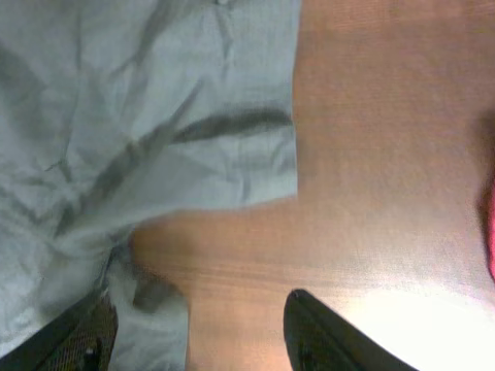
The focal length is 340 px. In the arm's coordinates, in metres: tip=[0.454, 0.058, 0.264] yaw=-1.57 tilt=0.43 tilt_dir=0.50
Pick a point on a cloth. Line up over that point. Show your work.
Cloth: pixel (96, 119)
Where the gripper would land: (251, 206)
Gap right in the image ≈ -0.185 m
Gap up in the image ≈ 0.095 m
Image right, in the arm's axes = (cos(yaw), sin(yaw)) = (cos(-1.57), sin(-1.57)) = (0.001, -1.000)
Image up, in the arm's axes = (-sin(yaw), cos(yaw)) = (1.000, 0.001)
Move = gap right × image right + gap up × image up = -0.185 × (0.001, -1.000) + 0.095 × (1.000, 0.001) = (0.095, 0.185) m
New position = tip + move = (0.454, 0.058) + (0.095, 0.185) = (0.549, 0.243) m
Distance to move = √(0.095² + 0.185²) = 0.208 m
Lined up already (within 0.02 m)? 0.208 ≥ 0.02, so no
